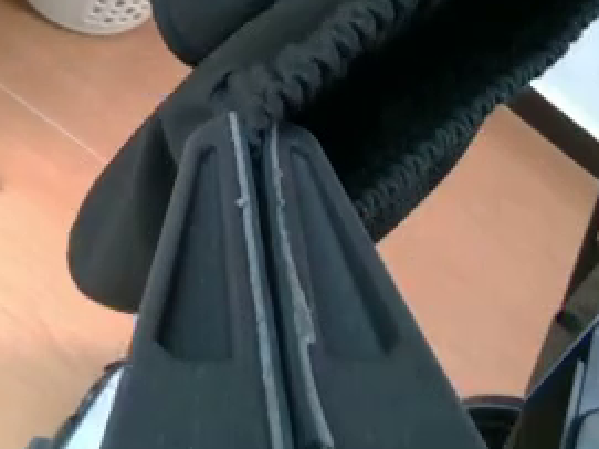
the point at [29, 162] camera distance: 118 cm.
the point at [87, 131] z-depth: 126 cm.
the point at [104, 38] depth (from camera): 133 cm.
